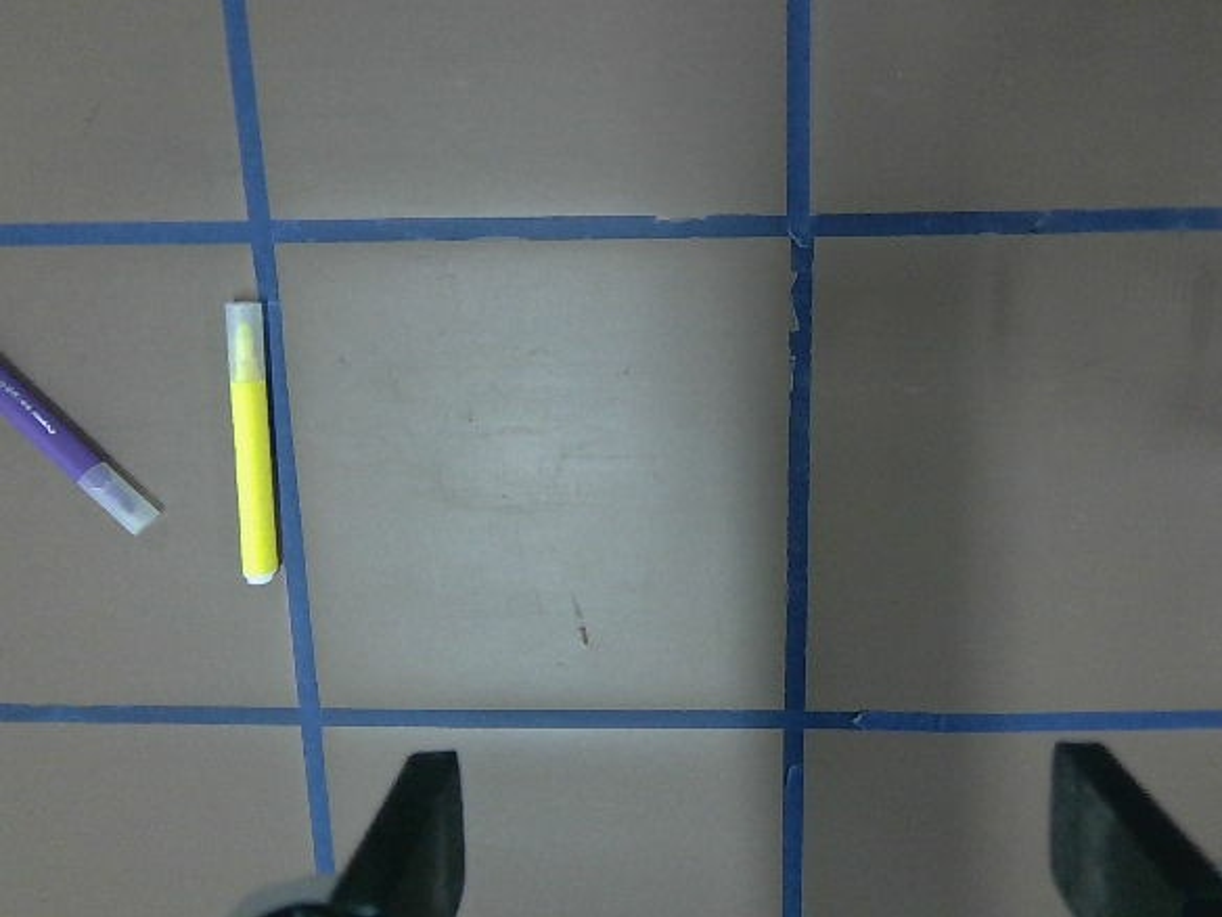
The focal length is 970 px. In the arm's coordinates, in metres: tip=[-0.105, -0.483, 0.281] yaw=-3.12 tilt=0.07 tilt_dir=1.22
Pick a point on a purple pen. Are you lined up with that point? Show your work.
Purple pen: pixel (26, 411)
Going straight down, the gripper lands at: (722, 430)
Offset right in the picture ≈ -0.323 m
Offset up in the picture ≈ 0.016 m
Picture right, in the arm's axes = (cos(yaw), sin(yaw)) = (cos(-3.12), sin(-3.12)) = (-1.000, -0.022)
Picture up, in the arm's axes = (-sin(yaw), cos(yaw)) = (0.022, -1.000)
Move = offset right · picture right + offset up · picture up = -0.323 · (-1.000, -0.022) + 0.016 · (0.022, -1.000) = (0.323, -0.009) m
New position = tip + move = (-0.105, -0.483) + (0.323, -0.009) = (0.218, -0.492) m
Length of the move = √(0.323² + (-0.009)²) = 0.323 m
Lined up (within 0.02 m)? 0.323 ≥ 0.02, so no
